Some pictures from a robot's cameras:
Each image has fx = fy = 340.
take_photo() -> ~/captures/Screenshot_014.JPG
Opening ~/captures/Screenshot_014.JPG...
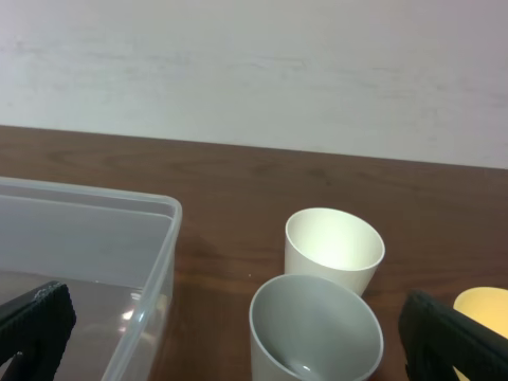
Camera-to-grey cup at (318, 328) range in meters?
0.24
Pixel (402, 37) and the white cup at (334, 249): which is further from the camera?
pixel (402, 37)
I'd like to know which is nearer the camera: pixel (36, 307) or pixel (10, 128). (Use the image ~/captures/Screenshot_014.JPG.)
pixel (36, 307)
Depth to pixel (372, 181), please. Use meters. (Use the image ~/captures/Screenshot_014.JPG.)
0.53
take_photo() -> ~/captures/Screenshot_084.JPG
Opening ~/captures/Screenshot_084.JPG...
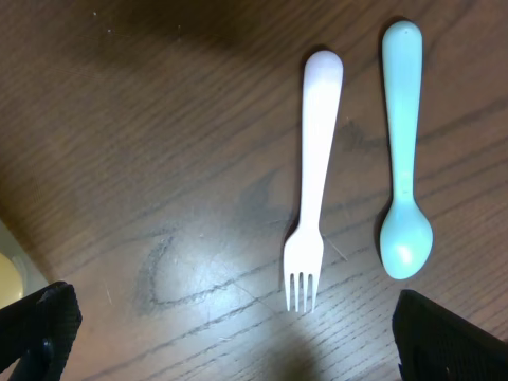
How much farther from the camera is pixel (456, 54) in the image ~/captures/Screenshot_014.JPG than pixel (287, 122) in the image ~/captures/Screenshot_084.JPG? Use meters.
0.32
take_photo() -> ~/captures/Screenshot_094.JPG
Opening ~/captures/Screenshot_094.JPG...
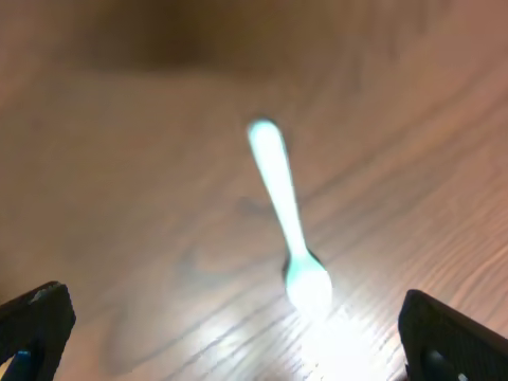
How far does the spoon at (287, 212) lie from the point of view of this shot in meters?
0.26
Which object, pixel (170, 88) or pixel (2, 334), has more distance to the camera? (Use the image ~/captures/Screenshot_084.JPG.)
pixel (170, 88)
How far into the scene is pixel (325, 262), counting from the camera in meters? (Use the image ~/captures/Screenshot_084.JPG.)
0.23
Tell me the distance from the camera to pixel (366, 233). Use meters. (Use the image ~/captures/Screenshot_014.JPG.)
0.29
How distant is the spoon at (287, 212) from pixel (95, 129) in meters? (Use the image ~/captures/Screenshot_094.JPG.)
0.16
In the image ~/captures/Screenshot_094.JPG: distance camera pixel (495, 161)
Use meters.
0.27
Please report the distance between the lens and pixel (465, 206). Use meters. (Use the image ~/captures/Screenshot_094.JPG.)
0.27
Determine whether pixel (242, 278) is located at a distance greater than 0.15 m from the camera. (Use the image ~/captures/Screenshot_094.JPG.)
Yes.
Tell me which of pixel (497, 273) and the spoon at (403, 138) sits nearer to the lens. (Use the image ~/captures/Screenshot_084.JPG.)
spoon at (403, 138)
